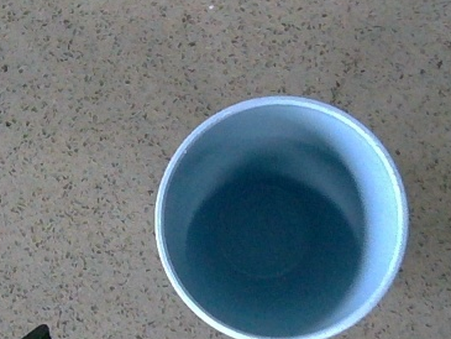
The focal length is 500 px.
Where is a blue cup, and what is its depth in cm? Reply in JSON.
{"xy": [282, 210], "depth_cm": 25.3}
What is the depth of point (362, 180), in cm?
17.1
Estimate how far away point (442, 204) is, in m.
0.25
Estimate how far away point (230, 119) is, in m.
0.15
